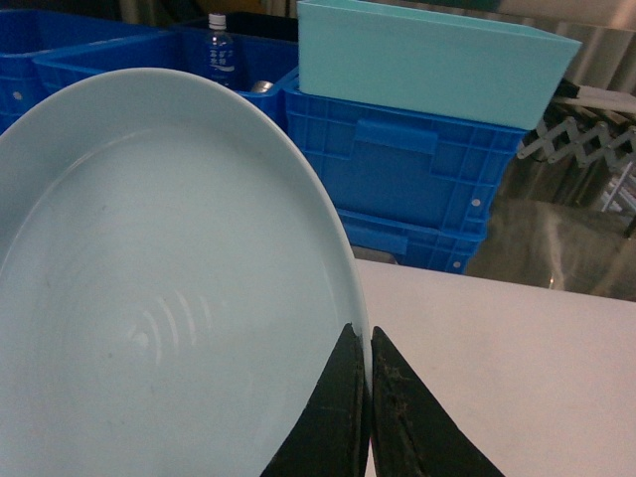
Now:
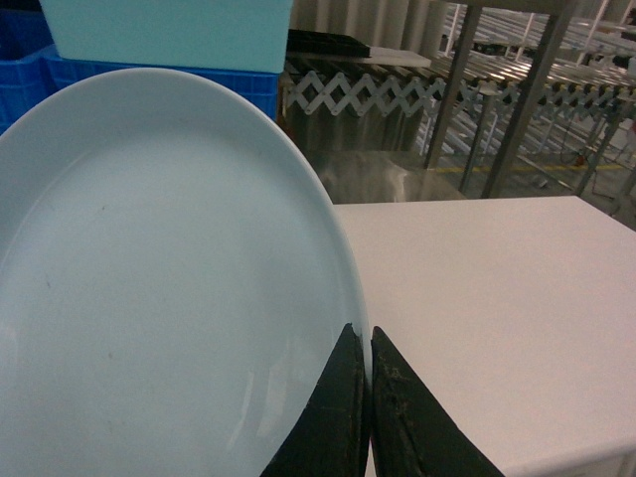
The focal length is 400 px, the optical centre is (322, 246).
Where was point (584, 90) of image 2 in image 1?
out of view
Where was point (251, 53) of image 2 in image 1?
[504, 104]
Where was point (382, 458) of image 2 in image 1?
on the gripper
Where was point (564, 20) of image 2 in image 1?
out of view
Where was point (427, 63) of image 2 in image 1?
out of view
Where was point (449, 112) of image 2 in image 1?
out of view
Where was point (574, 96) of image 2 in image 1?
out of view
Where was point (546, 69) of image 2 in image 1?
out of view
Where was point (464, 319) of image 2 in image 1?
out of view
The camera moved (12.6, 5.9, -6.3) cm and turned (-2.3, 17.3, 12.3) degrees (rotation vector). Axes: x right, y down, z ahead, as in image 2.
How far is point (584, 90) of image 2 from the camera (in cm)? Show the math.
In image 1: out of view, so can't triangulate
Depth ≈ 200.4 cm
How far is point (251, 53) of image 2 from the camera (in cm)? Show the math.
In image 1: (504, 104)
Lens distortion: small
With the camera's turn undone = (504, 104) rotated by (2.3, -17.3, -12.3) degrees = (342, 76)
Parallax in x = 342 - 251 = 91 px
Pixels from centre = 342 - 322 = 20 px
Depth = (focal length · move right - pixels from centre · move ahead) / parallax = (400 · 12.6 - 20 · (-6.3)) / 91 = (5040 - (-126)) / 91 = 5166 / 91 = 56.8 cm
